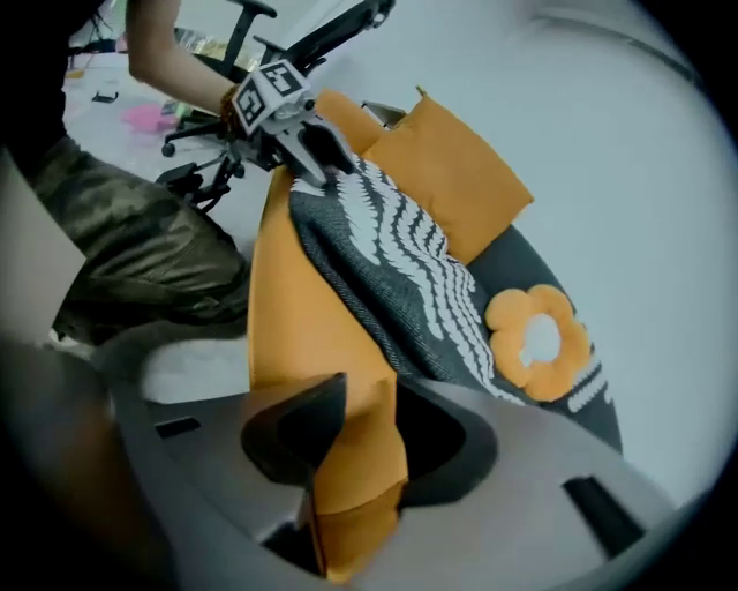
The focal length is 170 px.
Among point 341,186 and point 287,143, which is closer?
point 287,143

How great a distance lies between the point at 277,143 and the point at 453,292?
363 millimetres

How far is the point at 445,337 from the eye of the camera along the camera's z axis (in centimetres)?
18.9

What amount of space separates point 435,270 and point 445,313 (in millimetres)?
65

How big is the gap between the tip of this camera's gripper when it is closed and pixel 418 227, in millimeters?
321

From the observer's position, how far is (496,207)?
445mm

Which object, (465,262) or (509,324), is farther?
(465,262)

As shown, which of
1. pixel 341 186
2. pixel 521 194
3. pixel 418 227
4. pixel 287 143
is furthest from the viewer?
pixel 521 194

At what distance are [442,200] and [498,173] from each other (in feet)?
0.70

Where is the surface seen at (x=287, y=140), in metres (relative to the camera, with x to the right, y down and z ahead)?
(-0.111, -0.201, 0.171)

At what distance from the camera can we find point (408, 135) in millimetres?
422

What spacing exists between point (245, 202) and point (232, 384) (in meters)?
0.71

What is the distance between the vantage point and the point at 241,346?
356 millimetres

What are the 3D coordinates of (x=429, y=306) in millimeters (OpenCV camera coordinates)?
(65, 15, 192)

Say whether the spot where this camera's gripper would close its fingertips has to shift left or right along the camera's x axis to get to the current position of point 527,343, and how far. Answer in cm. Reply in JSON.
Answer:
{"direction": "right", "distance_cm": 37.6}

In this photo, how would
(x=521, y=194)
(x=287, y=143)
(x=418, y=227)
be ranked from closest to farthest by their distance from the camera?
(x=287, y=143) < (x=418, y=227) < (x=521, y=194)

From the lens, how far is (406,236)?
0.993ft

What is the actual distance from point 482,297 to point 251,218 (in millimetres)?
864

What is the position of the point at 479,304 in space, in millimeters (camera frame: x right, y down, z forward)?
(277, 29, 410)

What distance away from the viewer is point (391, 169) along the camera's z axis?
46.5 cm

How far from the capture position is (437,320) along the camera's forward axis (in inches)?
7.65

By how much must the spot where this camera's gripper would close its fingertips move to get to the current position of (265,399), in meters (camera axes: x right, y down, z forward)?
(-0.037, -0.009, -0.048)

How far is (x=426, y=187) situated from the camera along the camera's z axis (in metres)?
0.46

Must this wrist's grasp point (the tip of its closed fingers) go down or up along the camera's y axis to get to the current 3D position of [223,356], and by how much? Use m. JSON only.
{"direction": "down", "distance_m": 0.093}

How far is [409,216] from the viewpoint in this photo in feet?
1.04

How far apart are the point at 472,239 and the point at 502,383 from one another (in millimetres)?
416
